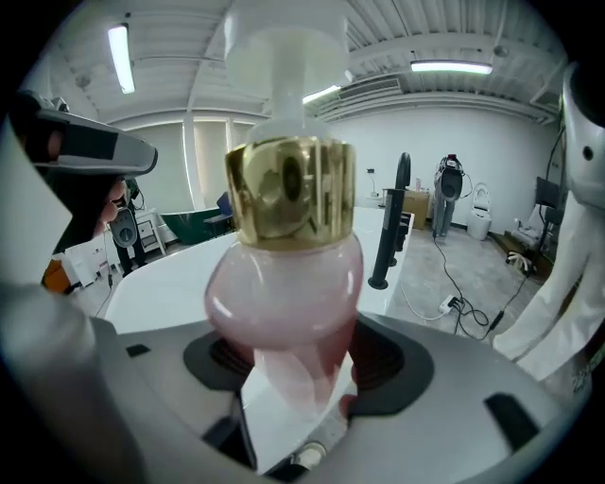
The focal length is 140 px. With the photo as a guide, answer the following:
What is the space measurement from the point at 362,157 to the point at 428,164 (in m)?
1.614

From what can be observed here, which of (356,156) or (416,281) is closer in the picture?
(416,281)

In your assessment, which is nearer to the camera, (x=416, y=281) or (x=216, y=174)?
(x=416, y=281)

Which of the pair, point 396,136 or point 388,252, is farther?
point 396,136

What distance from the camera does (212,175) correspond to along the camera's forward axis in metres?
2.873

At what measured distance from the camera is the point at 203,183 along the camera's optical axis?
279.0 cm

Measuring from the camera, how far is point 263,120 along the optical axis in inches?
126.49

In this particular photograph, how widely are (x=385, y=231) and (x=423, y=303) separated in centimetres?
110.4

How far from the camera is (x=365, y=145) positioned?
3.065 m

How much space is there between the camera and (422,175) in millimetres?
2484

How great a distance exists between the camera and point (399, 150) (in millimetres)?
2603

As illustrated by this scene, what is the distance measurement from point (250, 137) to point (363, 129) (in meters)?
2.974

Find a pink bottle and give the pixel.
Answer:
[283,283]

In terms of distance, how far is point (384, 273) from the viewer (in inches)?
10.64

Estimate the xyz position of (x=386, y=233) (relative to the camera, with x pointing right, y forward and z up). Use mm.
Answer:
(142, 232, 14)

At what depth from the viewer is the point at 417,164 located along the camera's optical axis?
8.094ft

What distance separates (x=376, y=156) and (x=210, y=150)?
400.9cm

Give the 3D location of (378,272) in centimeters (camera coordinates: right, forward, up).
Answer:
(15.2, 27.5, -6.4)
